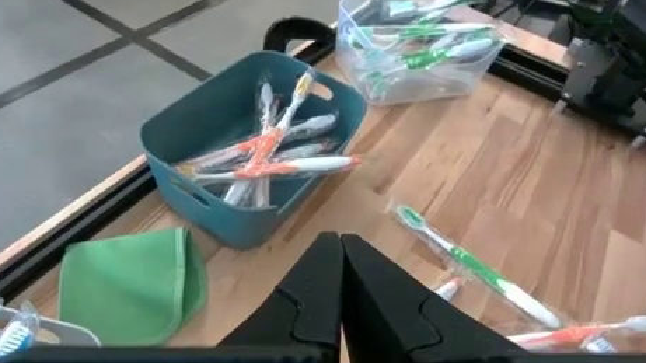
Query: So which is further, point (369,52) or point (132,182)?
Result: point (369,52)
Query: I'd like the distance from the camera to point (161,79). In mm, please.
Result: 1893 mm
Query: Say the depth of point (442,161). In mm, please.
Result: 541 mm
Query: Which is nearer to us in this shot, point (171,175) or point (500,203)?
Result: point (171,175)
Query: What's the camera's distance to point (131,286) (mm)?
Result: 350 mm
